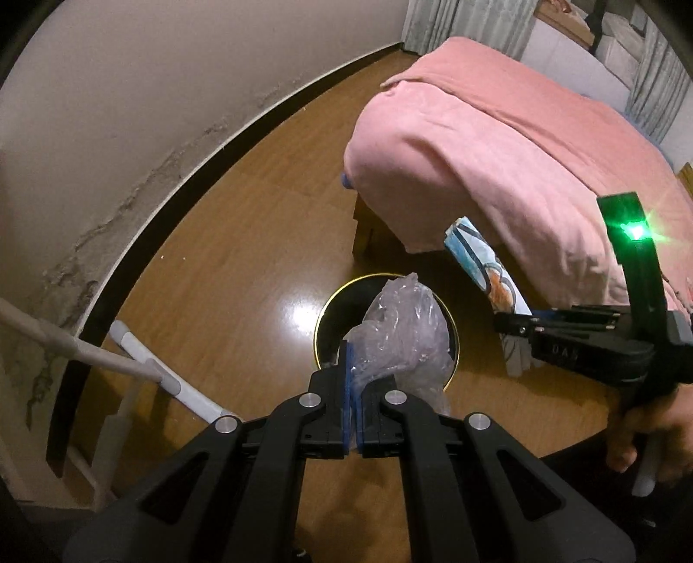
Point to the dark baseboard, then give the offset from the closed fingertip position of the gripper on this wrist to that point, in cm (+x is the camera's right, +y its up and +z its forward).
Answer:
(182, 195), offset (-51.9, 30.8, 56.3)

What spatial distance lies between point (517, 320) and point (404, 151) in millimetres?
260

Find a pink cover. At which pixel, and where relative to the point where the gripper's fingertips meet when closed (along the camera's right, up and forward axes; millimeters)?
[497, 143], offset (295, 303, 275)

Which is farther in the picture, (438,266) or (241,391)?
(438,266)

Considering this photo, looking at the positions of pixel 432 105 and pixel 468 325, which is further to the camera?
pixel 468 325

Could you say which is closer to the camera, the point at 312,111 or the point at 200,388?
the point at 200,388

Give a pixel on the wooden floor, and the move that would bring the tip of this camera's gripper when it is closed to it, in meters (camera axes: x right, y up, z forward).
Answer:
[243,277], offset (-0.277, 0.046, 0.548)

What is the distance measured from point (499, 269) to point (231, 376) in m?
0.60

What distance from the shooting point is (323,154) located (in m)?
0.93

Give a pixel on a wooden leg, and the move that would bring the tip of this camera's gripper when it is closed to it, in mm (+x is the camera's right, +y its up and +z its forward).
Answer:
(362,229), offset (40, 162, 510)

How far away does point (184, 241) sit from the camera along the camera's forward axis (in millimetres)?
704

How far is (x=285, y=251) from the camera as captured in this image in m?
0.73

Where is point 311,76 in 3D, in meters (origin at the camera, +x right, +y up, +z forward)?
(-0.170, 0.994, 0.997)

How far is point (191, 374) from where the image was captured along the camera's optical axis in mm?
551

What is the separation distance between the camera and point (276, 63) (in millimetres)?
746

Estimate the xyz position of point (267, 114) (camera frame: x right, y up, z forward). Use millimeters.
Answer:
(-318, 680, 892)

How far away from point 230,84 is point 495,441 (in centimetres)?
98.3

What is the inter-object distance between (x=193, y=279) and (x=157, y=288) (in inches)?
4.92

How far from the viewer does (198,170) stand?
0.71 m

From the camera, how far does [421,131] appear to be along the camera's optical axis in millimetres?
325

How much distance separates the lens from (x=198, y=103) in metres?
0.56
